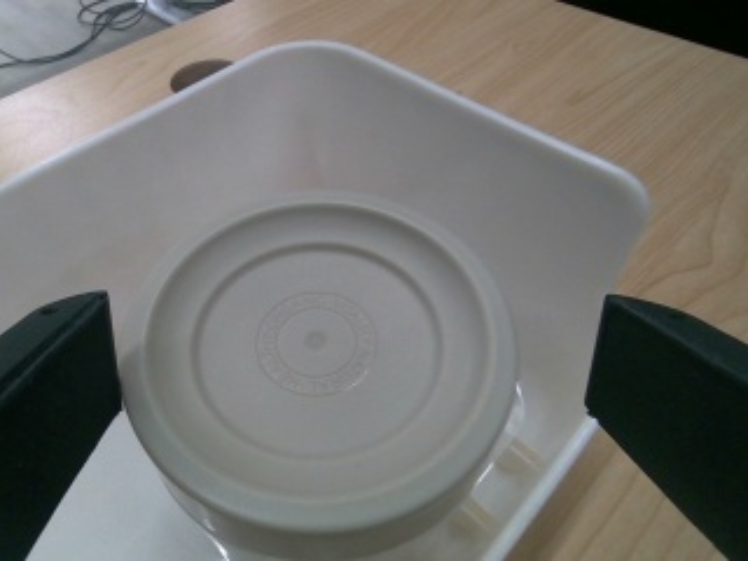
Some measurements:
> How wide must the gripper open to fit around the pale round lid?
A: 1.6 inches
B: 10.6 inches
C: 5.6 inches
D: 3.0 inches
D
> the pale round lid vs the white tray, which is further away
A: the white tray
B: the pale round lid
A
